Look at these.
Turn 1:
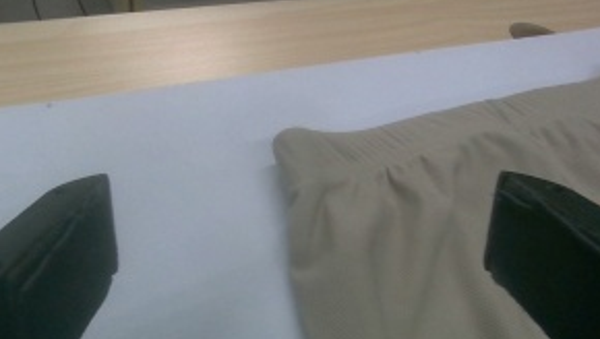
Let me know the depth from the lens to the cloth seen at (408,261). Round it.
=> Approx. 0.16 m.
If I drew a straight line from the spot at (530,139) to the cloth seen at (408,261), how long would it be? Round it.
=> Approx. 0.10 m.
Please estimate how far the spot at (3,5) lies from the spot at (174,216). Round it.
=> Approx. 1.50 m.
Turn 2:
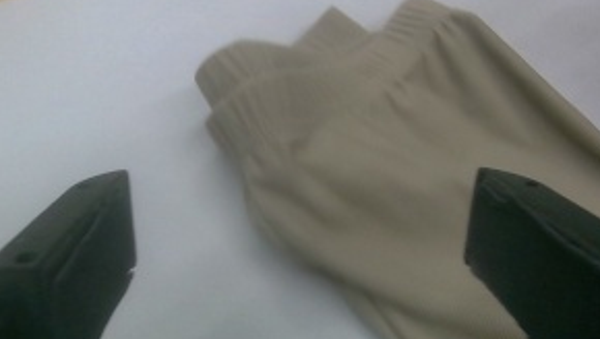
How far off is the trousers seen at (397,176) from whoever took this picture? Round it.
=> Approx. 0.18 m.
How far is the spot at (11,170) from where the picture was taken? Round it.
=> Approx. 0.18 m.
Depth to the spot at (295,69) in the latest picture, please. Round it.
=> Approx. 0.19 m.
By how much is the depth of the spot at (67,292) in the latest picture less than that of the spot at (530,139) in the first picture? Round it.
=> 0.16 m.
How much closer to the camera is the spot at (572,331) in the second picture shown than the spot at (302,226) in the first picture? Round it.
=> 0.08 m.
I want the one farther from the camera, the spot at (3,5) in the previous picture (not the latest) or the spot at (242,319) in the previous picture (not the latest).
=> The spot at (3,5) in the previous picture (not the latest).
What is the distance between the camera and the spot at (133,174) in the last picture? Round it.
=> Approx. 0.19 m.
